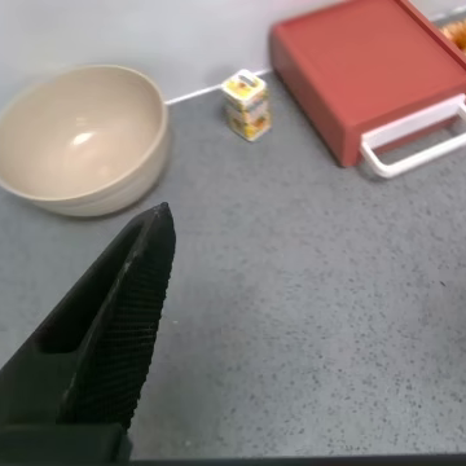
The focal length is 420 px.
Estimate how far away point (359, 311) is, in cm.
45.0
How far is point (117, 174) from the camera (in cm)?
53.2
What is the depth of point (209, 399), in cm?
41.1
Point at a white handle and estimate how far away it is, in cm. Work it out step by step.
Pixel: (435, 114)
Edges: (411, 113), (430, 160)
Size in pixels = √((430 − 411)² + (160 − 113)²) = 51 px
Physical size ≈ 6.2 cm
Distance from the camera = focal length × physical size ÷ size in pixels = 420 × 6.2 ÷ 51 = 51.1 cm
